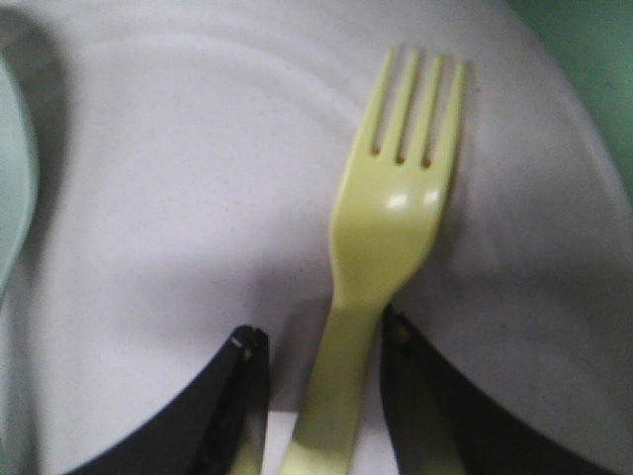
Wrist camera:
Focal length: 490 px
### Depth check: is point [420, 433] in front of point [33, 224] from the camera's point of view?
yes

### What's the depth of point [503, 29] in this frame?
approximately 4.3 inches

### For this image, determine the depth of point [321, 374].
approximately 4.8 inches

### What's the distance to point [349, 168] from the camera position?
approximately 4.5 inches

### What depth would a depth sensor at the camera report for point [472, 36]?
approximately 4.4 inches

